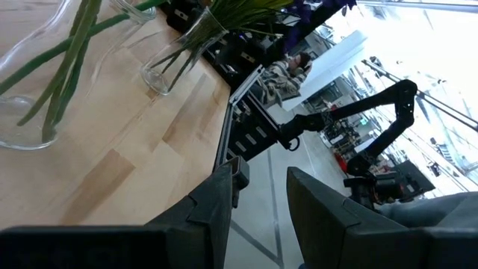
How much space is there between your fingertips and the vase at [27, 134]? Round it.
Looks like 19 cm.
